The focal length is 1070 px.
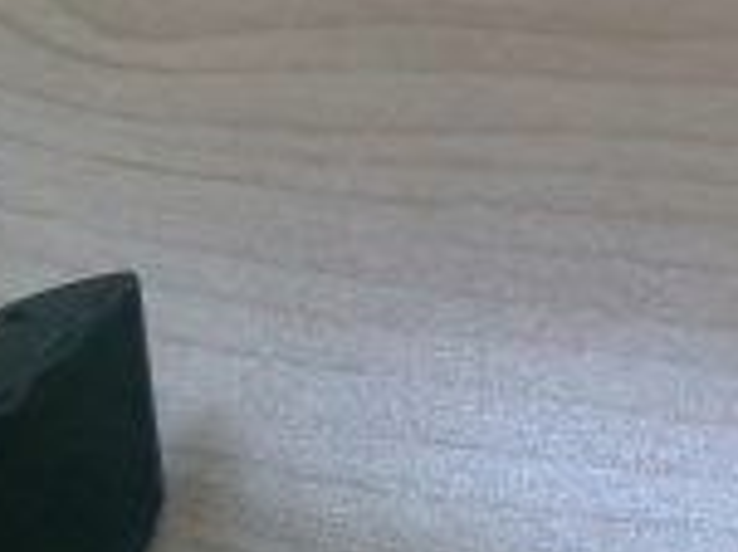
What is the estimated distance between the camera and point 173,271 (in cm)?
11.8

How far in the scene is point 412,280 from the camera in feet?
0.37

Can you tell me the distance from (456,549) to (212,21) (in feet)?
0.23

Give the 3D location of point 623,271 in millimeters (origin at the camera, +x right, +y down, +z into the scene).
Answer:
(27, -1, 111)

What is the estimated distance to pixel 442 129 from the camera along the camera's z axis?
0.12m

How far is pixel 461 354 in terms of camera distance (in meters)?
0.11

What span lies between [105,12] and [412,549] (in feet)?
0.25

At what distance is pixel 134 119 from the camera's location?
0.13 metres

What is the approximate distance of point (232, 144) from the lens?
0.12m

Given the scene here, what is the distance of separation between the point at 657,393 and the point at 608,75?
39 millimetres

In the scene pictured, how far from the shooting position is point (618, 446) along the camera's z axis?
0.10 m

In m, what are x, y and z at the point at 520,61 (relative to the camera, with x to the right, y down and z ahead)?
(0.018, -0.026, 0.124)

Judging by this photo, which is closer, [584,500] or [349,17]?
[584,500]

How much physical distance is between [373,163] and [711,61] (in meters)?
0.04

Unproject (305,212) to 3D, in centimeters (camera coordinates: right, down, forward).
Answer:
(-0.6, -0.7, 11.9)

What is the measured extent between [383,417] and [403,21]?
0.05 meters

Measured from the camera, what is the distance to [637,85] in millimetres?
121

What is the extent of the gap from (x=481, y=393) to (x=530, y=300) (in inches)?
0.45

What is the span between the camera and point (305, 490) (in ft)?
0.35

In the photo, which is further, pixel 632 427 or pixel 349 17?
pixel 349 17
